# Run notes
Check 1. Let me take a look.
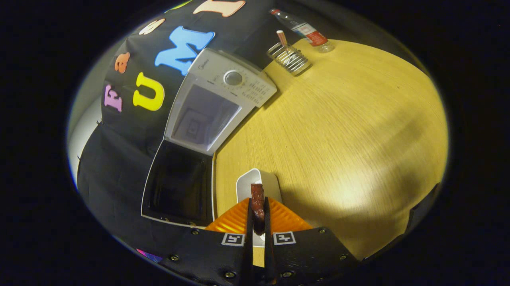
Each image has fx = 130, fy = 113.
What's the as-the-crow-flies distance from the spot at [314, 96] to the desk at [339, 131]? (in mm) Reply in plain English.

About 112 millimeters.

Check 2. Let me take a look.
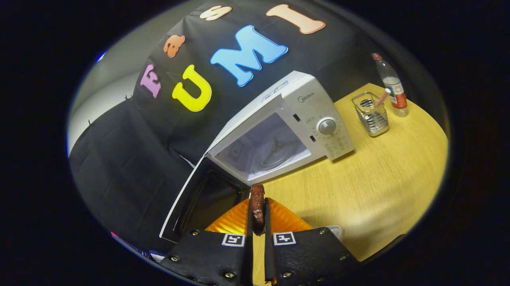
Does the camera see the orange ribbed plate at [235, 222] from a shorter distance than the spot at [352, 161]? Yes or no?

Yes

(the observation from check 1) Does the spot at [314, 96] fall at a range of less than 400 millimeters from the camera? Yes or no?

Yes

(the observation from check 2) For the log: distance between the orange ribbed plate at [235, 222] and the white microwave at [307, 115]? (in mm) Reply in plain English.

Around 235 millimeters, point to point.

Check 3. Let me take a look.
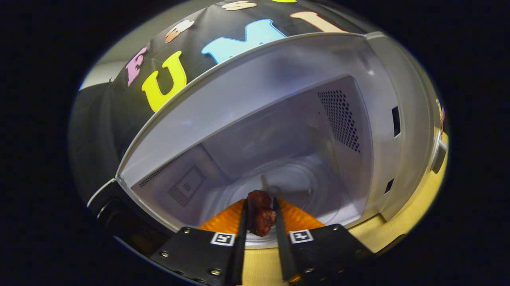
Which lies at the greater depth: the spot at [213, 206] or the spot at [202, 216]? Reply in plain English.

It's the spot at [213, 206].

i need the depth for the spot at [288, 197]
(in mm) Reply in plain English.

Around 201 millimeters.

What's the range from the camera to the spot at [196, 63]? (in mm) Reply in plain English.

389 millimeters or so.

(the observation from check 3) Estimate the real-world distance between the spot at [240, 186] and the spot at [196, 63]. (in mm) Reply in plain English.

I get 569 millimeters.

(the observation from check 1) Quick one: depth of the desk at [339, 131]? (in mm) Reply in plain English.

168 millimeters.

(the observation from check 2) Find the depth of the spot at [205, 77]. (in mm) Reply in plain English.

About 624 millimeters.

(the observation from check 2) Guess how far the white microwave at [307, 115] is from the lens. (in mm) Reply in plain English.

Roughly 236 millimeters from the viewpoint.

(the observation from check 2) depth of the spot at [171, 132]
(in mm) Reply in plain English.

Roughly 920 millimeters from the viewpoint.

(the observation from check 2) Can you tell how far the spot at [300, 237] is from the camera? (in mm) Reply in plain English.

Close to 58 millimeters.

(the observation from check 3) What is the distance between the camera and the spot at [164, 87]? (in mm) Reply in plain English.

About 431 millimeters.

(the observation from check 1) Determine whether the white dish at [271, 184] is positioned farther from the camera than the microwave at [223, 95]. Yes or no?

No

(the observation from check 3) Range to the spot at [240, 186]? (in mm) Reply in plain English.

Around 293 millimeters.

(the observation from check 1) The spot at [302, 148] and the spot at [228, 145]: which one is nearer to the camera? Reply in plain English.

The spot at [302, 148], by the look of it.

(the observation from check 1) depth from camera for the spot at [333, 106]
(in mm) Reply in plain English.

Approximately 187 millimeters.

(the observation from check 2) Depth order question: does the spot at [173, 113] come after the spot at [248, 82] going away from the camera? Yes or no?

Yes

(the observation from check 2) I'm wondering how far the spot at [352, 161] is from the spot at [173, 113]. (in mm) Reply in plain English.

Roughly 1116 millimeters.

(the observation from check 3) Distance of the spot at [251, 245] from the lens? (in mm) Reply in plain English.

I'd estimate 137 millimeters.

